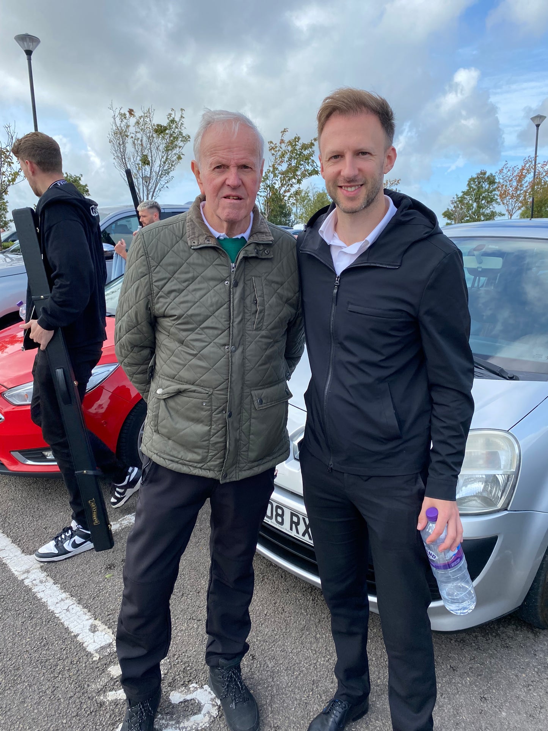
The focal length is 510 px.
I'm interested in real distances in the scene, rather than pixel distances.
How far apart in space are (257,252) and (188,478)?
761 mm

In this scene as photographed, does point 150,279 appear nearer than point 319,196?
Yes

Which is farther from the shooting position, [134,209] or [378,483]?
[134,209]

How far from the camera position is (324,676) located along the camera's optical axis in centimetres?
204

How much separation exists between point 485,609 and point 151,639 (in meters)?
1.23

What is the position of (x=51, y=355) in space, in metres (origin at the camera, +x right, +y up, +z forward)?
(-1.14, 0.05, 2.63)

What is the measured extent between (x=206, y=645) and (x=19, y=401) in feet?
6.04

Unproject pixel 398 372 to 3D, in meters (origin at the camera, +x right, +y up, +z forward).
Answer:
(0.36, -0.02, 1.50)

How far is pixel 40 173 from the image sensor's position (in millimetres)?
2762

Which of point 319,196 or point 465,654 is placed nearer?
point 465,654

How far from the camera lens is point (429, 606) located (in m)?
1.70

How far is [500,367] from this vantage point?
7.56 ft

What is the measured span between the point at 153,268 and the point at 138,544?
35.4 inches

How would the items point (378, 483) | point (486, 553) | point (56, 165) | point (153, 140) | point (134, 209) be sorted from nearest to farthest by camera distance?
point (378, 483)
point (486, 553)
point (56, 165)
point (134, 209)
point (153, 140)

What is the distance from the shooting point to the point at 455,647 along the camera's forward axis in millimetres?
2191

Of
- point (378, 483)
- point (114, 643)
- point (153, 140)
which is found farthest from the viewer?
point (153, 140)

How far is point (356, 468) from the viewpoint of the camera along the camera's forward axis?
1550 millimetres

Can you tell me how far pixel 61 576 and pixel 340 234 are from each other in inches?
88.6

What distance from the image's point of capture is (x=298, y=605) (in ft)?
8.00

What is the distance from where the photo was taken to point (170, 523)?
1.68m

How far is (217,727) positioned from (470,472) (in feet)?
4.23

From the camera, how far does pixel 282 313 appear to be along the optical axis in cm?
170

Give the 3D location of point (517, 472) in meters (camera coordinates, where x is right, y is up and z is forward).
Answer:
(0.88, -0.39, 1.86)
